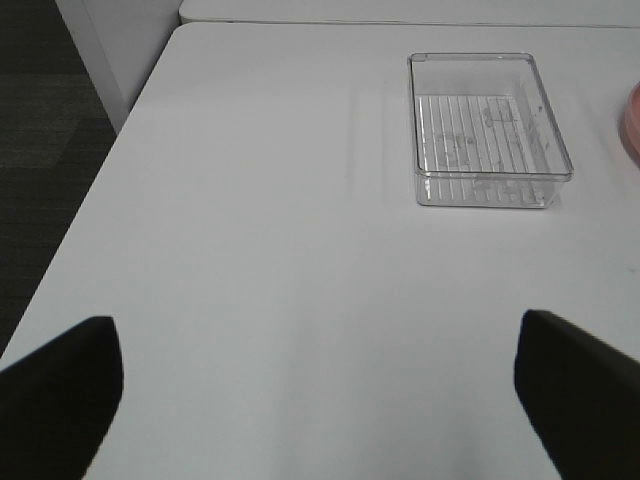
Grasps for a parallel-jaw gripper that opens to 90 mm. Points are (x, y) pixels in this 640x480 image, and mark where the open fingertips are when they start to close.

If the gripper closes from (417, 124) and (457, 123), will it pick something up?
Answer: No

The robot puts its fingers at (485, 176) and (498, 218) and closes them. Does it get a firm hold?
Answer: Yes

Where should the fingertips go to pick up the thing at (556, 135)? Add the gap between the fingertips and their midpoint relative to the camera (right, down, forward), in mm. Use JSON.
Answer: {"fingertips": [[398, 135], [424, 137]], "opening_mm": 27, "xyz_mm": [98, -85, 518]}

